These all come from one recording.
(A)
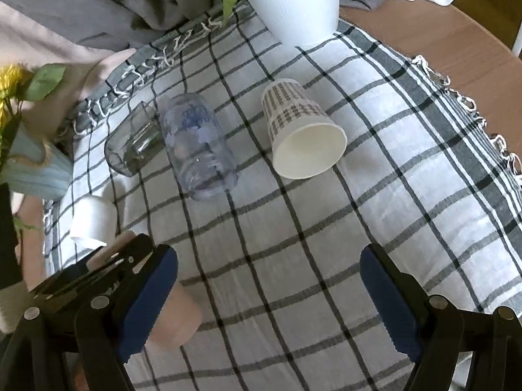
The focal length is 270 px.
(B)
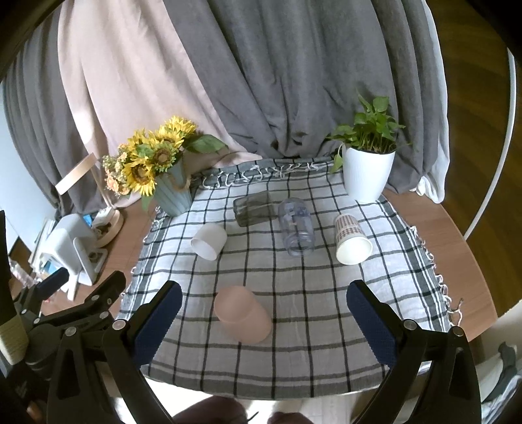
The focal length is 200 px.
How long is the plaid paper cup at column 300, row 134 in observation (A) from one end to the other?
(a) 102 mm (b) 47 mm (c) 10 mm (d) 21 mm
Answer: a
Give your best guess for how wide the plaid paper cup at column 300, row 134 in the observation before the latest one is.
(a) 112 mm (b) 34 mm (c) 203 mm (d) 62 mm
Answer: d
